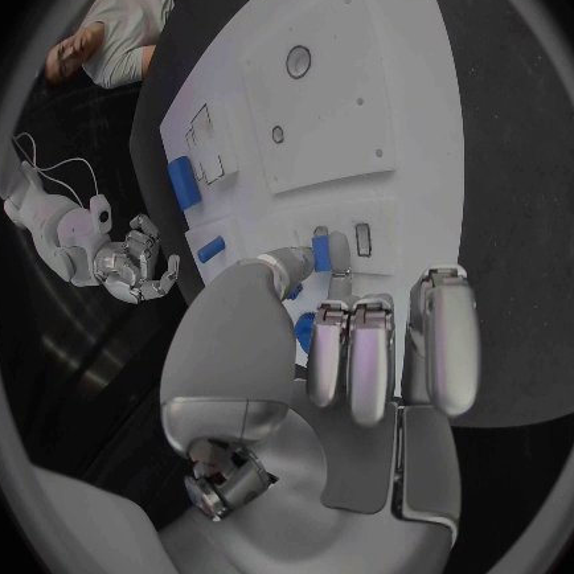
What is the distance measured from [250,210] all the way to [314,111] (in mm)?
112

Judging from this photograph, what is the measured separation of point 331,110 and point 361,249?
8.8 centimetres

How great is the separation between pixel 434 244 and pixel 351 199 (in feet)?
0.232

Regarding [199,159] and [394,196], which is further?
[199,159]

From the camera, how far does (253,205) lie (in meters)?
0.188

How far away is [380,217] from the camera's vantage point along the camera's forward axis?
11.5cm

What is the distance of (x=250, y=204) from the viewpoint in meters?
0.189

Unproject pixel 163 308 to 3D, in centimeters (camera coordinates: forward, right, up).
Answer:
(91.4, -72.4, -10.7)

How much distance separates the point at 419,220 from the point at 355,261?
0.059 m

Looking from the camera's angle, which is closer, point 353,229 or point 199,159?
point 353,229

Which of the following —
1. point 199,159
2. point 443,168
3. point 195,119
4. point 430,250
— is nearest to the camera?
point 443,168

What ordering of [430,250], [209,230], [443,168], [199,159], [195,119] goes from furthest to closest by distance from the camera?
[209,230] → [199,159] → [195,119] → [430,250] → [443,168]

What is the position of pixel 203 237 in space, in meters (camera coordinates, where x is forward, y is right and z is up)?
(0.256, -0.130, 0.060)

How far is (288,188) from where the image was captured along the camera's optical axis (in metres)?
0.145

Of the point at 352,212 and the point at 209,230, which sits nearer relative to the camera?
the point at 352,212

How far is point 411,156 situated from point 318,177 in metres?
0.071

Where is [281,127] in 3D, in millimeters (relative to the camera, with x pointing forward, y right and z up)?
(123, -7, 103)

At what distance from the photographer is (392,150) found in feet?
0.295

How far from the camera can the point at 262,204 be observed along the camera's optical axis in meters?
0.180

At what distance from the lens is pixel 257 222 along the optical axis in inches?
7.71

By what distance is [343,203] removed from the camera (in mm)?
126

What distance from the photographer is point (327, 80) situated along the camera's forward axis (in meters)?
0.088
